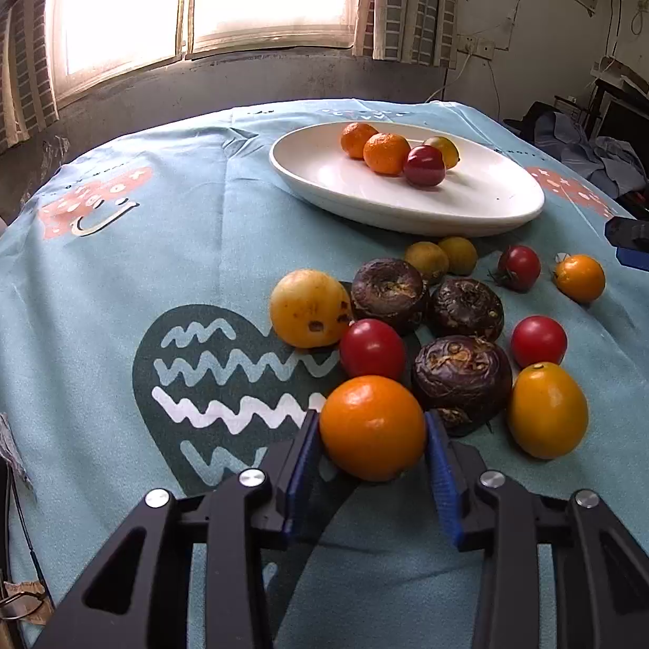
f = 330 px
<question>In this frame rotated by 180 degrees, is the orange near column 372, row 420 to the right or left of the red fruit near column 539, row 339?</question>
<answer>Right</answer>
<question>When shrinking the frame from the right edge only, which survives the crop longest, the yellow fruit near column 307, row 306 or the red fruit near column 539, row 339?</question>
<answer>The yellow fruit</answer>
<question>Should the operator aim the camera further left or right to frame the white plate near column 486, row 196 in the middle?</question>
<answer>Right</answer>
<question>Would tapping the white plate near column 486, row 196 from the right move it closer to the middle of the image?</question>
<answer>Yes</answer>
